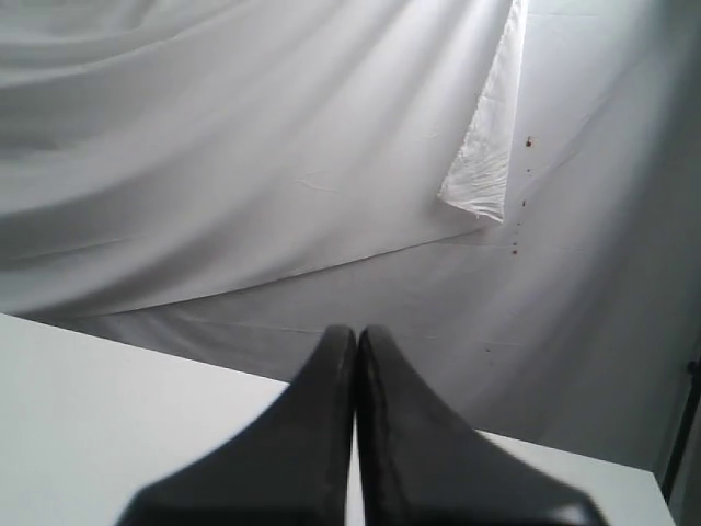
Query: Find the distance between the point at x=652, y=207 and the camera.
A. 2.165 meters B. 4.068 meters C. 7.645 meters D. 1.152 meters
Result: D. 1.152 meters
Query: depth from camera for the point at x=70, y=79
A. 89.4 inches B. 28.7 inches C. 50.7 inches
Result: C. 50.7 inches
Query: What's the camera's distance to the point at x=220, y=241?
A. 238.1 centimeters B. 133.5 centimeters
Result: B. 133.5 centimeters
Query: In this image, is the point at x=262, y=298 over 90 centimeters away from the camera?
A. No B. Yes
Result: B. Yes
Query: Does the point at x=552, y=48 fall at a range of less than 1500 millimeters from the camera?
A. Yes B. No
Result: A. Yes
